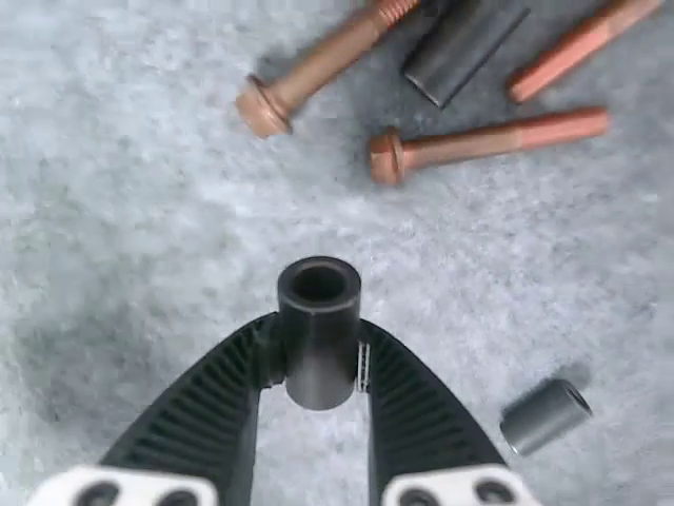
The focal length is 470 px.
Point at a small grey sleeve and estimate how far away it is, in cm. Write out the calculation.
Position in the image: (542, 415)
Opposite edges: (505, 437), (578, 392)
Size in pixels = sqrt((578 - 505)^2 + (437 - 392)^2) = 86 px
Real size ≈ 3.5 cm
Depth = focal length * real size / size in pixels = 470 * 3.5 / 86 = 19.1 cm
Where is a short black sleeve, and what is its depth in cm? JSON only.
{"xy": [318, 316], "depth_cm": 10.5}
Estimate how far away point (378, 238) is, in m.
0.17
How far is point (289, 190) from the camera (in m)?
0.16
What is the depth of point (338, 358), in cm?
11.5
